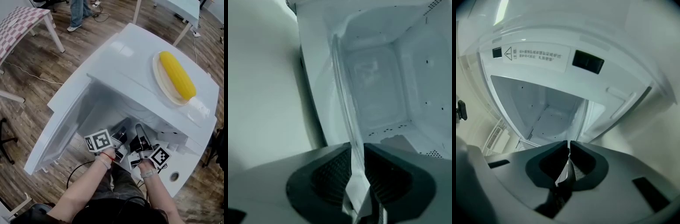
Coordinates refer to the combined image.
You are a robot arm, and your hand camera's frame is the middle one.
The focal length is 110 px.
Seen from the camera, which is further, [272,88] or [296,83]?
[296,83]

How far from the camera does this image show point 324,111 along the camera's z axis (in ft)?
0.431

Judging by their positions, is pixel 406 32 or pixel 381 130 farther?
pixel 381 130

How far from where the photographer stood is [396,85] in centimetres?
34.6

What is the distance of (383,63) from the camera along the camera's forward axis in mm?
332

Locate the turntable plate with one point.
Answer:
(347, 92)

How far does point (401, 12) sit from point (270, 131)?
23.4cm

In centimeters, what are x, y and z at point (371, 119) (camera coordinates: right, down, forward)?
(11.3, 3.0, 39.9)

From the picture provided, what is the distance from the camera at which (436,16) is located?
9.3 centimetres

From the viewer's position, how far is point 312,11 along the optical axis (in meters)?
0.089

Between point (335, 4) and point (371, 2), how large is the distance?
0.135 ft

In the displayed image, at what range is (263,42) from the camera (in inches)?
3.20

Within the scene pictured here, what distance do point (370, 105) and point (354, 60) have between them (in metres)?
0.168

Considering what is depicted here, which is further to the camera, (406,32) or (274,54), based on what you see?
(406,32)

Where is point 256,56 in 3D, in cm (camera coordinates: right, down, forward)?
(-6.9, -4.1, 7.5)

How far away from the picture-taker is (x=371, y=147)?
0.097 metres

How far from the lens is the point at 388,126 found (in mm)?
386

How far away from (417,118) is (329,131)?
1.038ft
